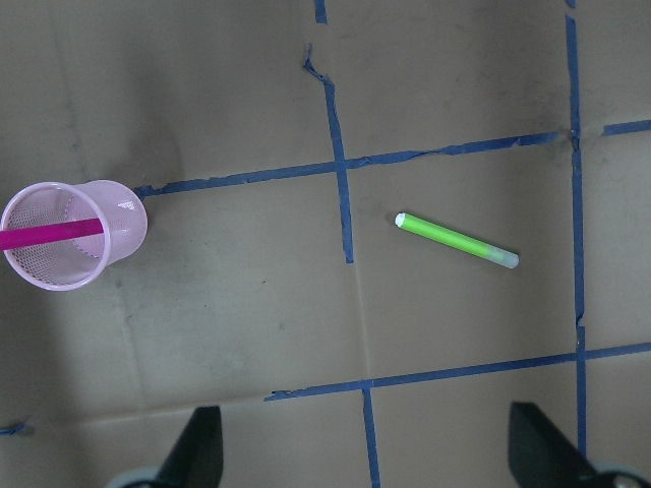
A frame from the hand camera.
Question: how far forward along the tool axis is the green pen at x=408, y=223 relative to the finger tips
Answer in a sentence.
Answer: Ignoring sideways offset, the green pen at x=408, y=223 is ahead of the fingertips along the tool axis by 320 millimeters.

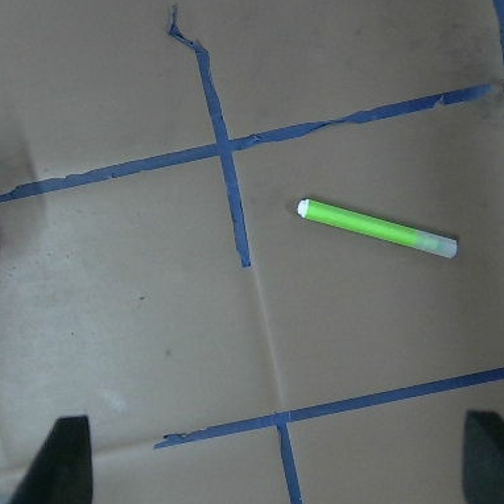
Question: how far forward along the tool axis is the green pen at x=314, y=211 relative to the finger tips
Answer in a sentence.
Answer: Ignoring sideways offset, the green pen at x=314, y=211 is ahead of the fingertips along the tool axis by 338 millimeters.

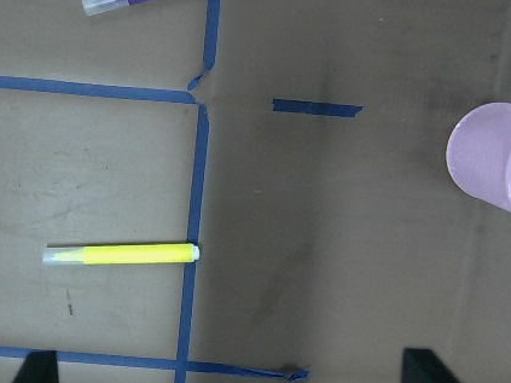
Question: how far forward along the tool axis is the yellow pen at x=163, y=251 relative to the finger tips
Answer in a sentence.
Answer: Ignoring sideways offset, the yellow pen at x=163, y=251 is ahead of the fingertips along the tool axis by 311 millimeters.

